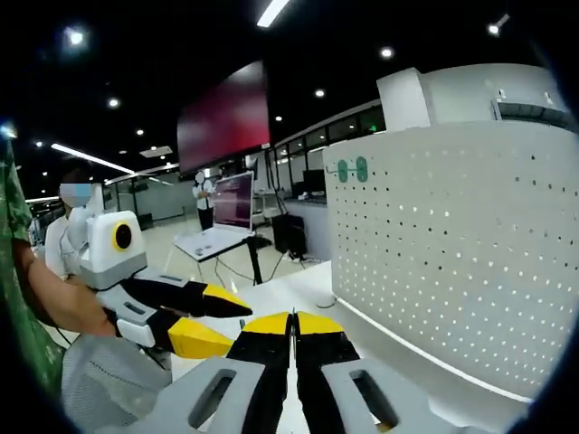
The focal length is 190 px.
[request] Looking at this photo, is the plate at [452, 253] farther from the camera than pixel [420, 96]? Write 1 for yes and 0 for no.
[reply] 0
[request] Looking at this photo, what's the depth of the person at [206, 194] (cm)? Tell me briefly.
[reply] The person at [206, 194] is at a depth of 362.3 cm.
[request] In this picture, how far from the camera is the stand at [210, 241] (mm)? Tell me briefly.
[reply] The depth of the stand at [210, 241] is 727 mm.
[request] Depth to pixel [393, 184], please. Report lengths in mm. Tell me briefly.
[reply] Seen from the camera, pixel [393, 184] lies at a depth of 259 mm.
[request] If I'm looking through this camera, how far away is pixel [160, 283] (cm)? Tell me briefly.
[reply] The distance from the camera to pixel [160, 283] is 14.7 cm.
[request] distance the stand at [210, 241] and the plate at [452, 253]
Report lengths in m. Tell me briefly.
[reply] distance from the stand at [210, 241] to the plate at [452, 253] is roughly 0.771 m
